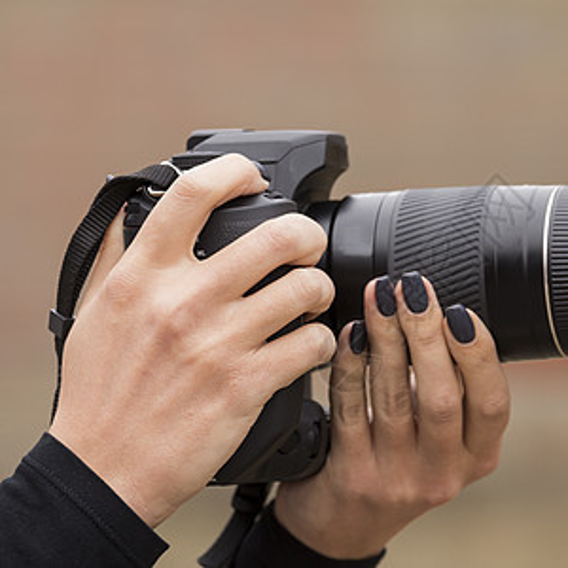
Give the depth of point [343, 320] relative to the camera.
Answer:
66.4 cm.
What's the camera's distance to the camera?
Answer:
64.4 cm.
Based on this photo, what's the distance between the camera seen at [517, 267] and the camera strap seen at [91, 248]?
Answer:
17.7 cm.
How far do you reckon point [343, 320] is from point [555, 328]?
Answer:
9.3 cm.
How far from the camera would you say the camera strap seen at [91, 248] is?
Answer:
60.2 cm.
depth of point [360, 483]
Answer:
68.5 cm.
